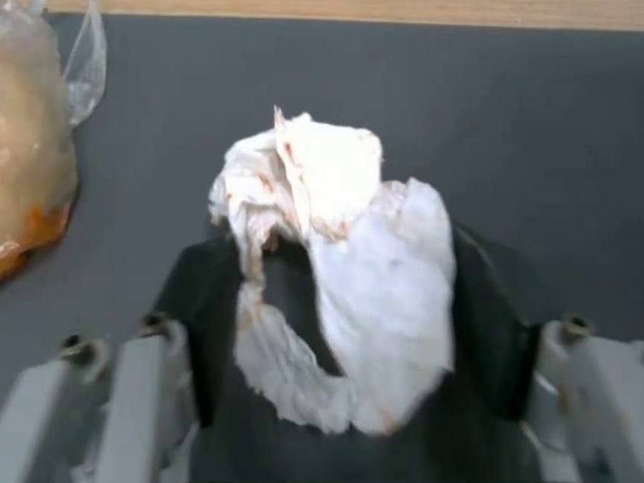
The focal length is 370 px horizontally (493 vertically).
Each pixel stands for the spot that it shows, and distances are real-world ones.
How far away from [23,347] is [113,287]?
38 millimetres

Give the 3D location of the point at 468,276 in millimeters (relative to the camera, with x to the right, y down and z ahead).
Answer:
(41, 7, 104)

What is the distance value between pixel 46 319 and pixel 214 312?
10.9 cm

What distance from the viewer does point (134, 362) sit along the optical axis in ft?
0.229

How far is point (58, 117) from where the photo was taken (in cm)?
16.7

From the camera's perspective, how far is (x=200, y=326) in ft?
0.277

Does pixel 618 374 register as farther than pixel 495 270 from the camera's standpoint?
No

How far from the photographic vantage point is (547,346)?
7.8cm

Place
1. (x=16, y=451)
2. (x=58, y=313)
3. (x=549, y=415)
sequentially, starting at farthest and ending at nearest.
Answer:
1. (x=58, y=313)
2. (x=549, y=415)
3. (x=16, y=451)

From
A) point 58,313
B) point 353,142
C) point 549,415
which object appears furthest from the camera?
point 58,313

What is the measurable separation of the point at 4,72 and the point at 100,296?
0.080 meters

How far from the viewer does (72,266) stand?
0.538ft

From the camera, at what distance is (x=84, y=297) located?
157 mm

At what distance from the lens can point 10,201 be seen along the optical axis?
15.1 centimetres

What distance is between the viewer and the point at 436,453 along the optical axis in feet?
0.413

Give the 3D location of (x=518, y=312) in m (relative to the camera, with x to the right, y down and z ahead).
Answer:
(0.044, 0.012, 0.083)

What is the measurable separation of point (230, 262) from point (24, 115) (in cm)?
11.8

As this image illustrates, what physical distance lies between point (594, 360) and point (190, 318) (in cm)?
8.2

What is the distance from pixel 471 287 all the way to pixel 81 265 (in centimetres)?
16.4

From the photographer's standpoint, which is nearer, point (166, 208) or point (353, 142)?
point (353, 142)

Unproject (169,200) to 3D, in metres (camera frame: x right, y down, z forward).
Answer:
(-0.075, -0.015, 0.177)

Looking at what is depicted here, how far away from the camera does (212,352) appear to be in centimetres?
9.0
